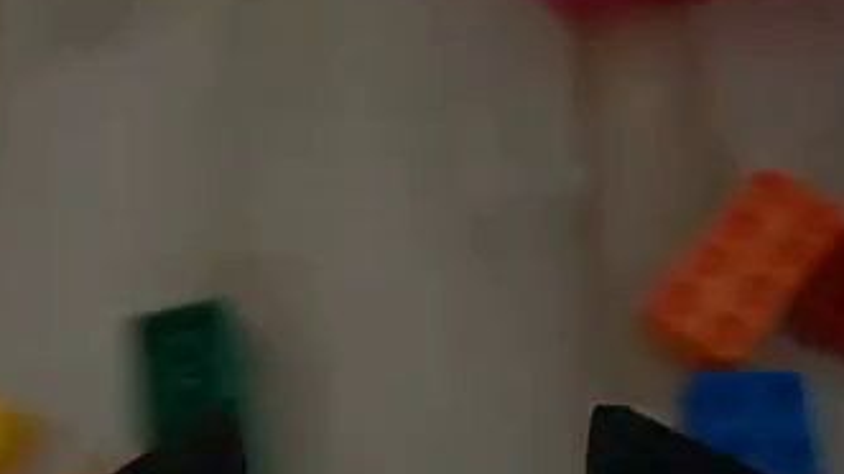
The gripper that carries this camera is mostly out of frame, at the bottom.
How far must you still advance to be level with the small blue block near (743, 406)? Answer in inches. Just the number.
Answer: 4.5
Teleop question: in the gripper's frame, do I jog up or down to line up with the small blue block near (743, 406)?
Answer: down
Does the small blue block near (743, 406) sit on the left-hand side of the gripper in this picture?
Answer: No.
